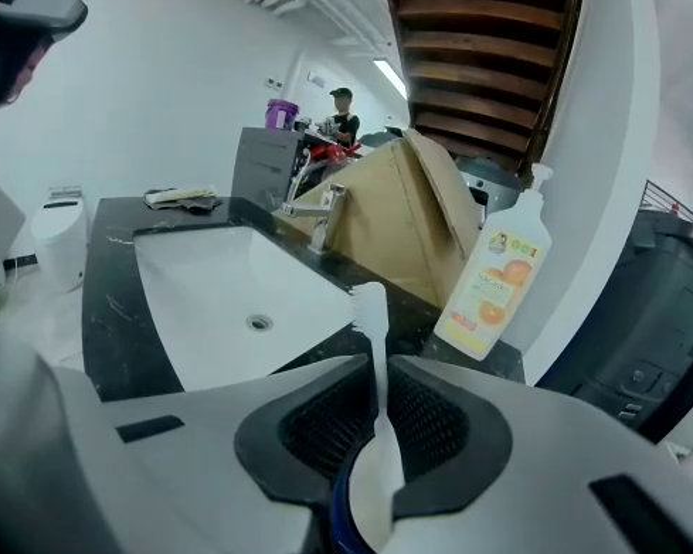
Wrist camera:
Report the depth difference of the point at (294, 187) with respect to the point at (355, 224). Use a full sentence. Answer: Taking the point at (355, 224) as the reference, the point at (294, 187) is farther away by 11.5 inches.
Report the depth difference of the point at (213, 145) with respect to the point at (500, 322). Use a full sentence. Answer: Taking the point at (500, 322) as the reference, the point at (213, 145) is farther away by 60.3 inches.
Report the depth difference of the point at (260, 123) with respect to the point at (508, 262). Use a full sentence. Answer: Taking the point at (508, 262) as the reference, the point at (260, 123) is farther away by 68.4 inches.
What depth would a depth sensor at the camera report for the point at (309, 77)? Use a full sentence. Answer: The camera sees the point at (309, 77) at a depth of 76.6 inches.
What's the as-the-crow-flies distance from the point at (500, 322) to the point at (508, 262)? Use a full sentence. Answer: The segment joining the point at (500, 322) and the point at (508, 262) has a length of 3.4 inches.
